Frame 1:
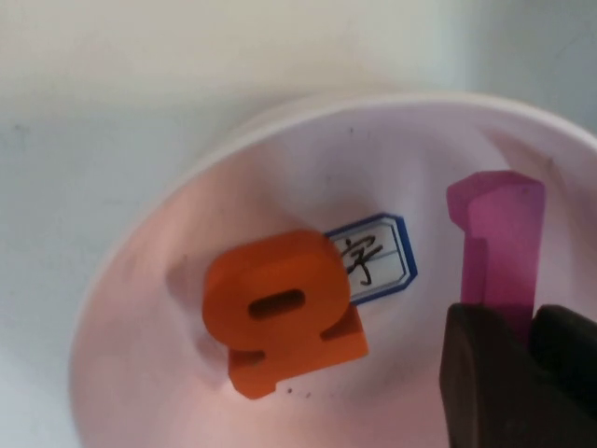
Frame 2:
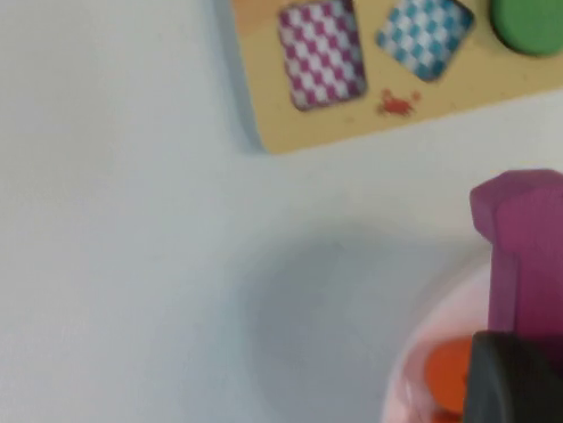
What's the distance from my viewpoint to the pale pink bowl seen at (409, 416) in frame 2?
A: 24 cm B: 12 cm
A

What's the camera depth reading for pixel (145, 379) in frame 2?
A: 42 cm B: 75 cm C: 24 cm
C

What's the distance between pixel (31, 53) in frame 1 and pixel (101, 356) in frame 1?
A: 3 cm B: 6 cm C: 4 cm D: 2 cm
B

